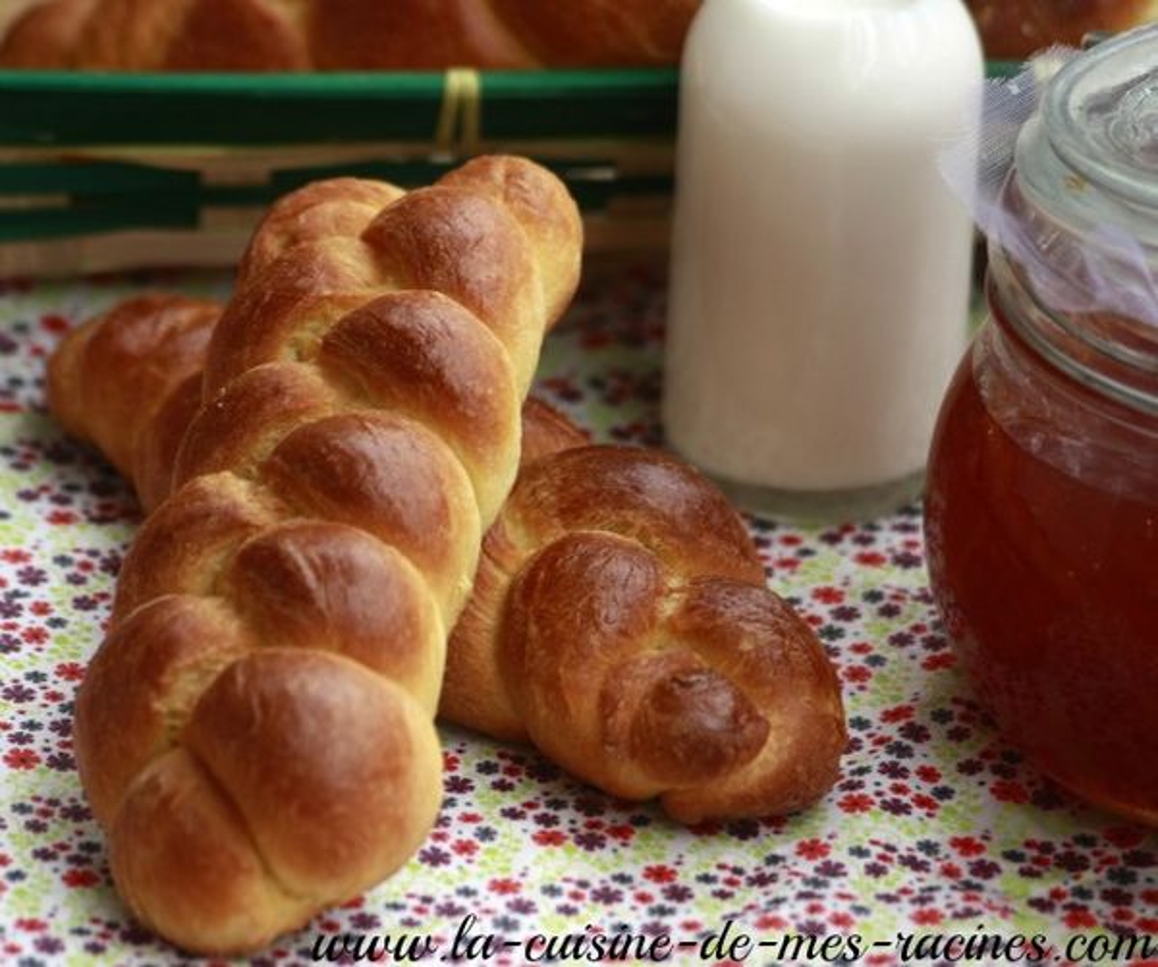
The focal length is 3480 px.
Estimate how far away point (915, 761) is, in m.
0.660
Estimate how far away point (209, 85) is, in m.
0.745
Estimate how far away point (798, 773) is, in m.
0.629
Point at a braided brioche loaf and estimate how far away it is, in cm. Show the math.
Location: (319, 552)
Edge pixels: (180, 940), (481, 159)
Size in the image = √((481 - 180)² + (940 - 159)²) = 837 px
Physical size ≈ 14.5 cm
Distance = focal length × physical size / size in the image = 3480 × 14.5 / 837 = 60.3 cm
